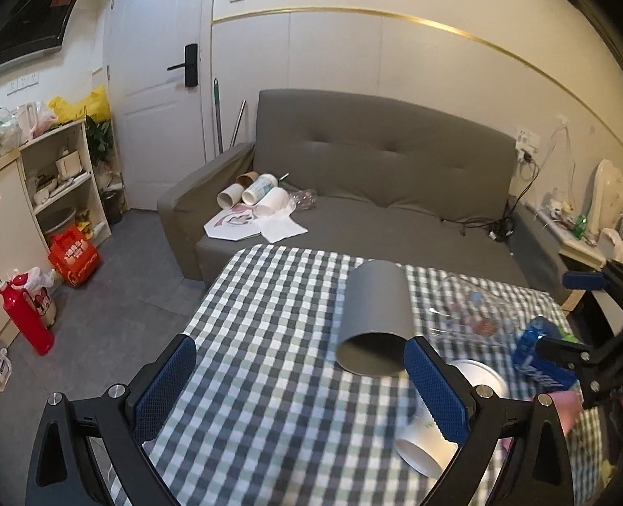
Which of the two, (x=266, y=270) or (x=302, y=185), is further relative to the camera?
(x=302, y=185)

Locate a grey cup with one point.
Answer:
(375,313)

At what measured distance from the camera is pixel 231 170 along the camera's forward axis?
3.118 ft

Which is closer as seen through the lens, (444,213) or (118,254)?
(444,213)

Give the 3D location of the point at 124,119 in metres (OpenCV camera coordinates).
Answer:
(-1.196, -0.901, 1.150)

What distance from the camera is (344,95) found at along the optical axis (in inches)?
34.55

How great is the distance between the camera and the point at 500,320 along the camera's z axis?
0.270 m

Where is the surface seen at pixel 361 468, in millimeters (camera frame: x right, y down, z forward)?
(41, 166, 142)

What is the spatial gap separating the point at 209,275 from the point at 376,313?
71.8cm

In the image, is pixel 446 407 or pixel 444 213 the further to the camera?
pixel 444 213

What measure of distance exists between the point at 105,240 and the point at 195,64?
119.1 centimetres

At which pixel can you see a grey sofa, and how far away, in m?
(371, 181), 0.988 m

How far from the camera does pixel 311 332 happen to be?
255 millimetres

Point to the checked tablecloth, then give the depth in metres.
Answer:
(268, 313), 0.271 metres

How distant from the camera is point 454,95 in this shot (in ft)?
2.653

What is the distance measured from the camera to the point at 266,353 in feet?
0.752

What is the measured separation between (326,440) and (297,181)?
996 millimetres

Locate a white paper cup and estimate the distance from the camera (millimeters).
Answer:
(423, 437), 124 millimeters

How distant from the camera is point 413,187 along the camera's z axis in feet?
3.145

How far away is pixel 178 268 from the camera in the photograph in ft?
3.509

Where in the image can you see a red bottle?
(24, 313)

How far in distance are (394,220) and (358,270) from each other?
0.718m
